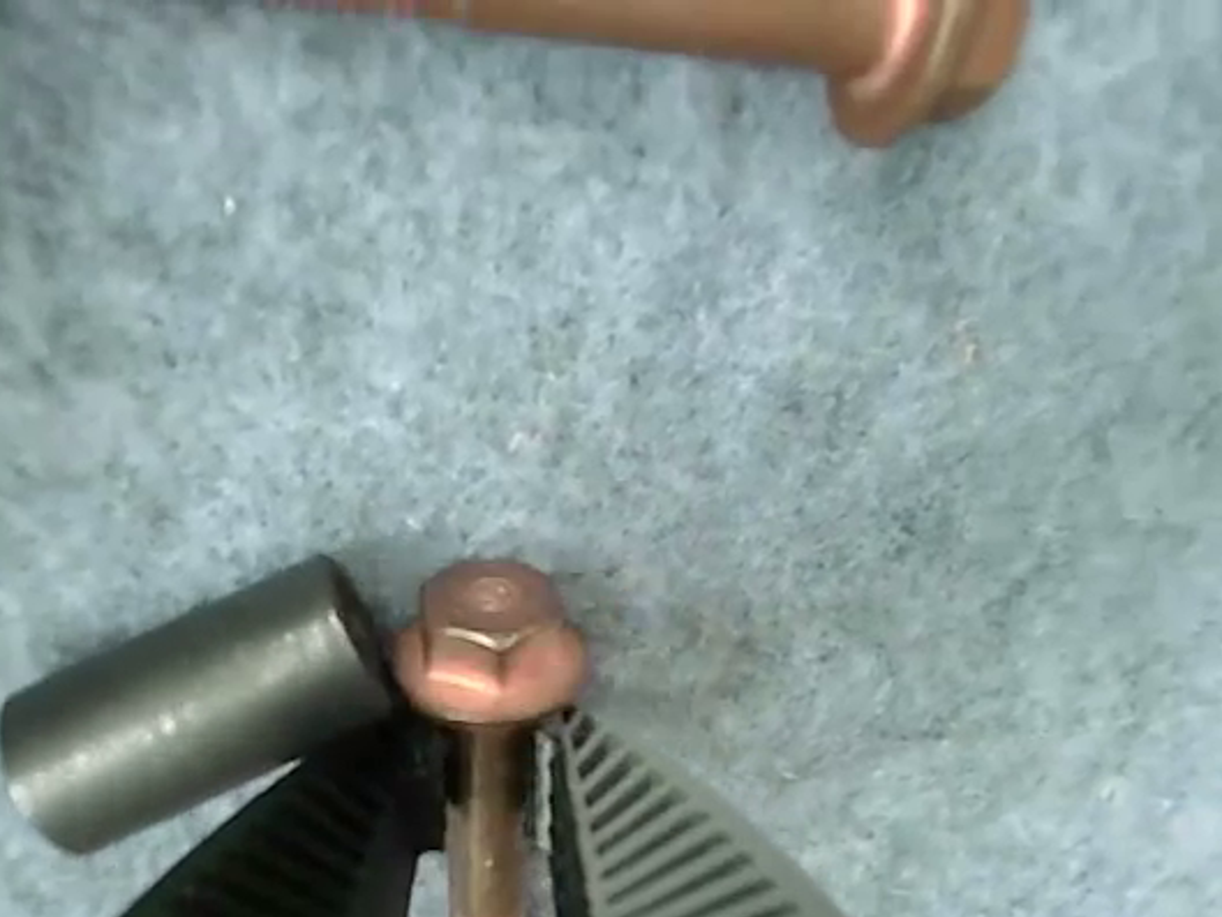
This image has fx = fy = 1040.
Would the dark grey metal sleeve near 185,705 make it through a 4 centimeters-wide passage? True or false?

True.

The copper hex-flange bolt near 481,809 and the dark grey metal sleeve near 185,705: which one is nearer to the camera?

It looks like the dark grey metal sleeve is nearer.

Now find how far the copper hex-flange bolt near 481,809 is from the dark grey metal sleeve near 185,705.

About 3.7 centimeters apart.

